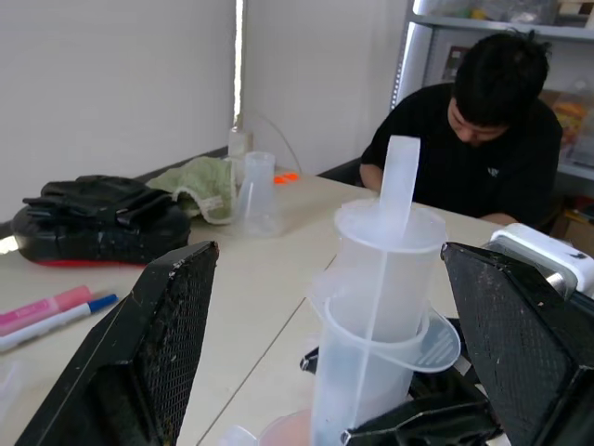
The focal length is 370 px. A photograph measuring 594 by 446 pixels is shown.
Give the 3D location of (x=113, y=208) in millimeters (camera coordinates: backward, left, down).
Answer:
(-463, 237, -24)

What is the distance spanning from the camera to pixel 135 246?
1.529 ft

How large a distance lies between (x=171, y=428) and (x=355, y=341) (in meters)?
0.08

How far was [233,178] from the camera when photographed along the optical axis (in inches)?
26.44

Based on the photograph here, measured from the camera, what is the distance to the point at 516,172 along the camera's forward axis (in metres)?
0.93

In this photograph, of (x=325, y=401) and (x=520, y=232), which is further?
(x=520, y=232)

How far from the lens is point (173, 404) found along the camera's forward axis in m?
0.07

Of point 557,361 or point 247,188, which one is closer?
point 557,361

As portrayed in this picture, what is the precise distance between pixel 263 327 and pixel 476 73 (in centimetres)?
71.8

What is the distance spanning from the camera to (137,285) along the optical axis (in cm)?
7.1

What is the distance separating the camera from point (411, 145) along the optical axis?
0.371 feet

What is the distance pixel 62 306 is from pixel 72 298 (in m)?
0.01

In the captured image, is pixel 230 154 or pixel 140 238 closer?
pixel 140 238

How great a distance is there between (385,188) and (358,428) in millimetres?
94

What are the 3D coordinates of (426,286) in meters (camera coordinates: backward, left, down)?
(-0.134, -0.047, 0.022)

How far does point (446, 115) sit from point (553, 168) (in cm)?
30.2

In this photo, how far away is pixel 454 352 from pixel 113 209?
443 mm

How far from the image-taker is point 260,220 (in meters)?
0.60

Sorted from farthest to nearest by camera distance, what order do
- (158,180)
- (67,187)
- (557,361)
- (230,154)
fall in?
(230,154), (158,180), (67,187), (557,361)

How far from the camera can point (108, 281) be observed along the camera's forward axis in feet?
1.50

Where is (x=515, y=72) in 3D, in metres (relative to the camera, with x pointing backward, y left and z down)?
(-0.763, -0.460, -0.329)

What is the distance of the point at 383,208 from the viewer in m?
0.13

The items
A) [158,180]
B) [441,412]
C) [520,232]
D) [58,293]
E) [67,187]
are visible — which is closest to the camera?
[441,412]
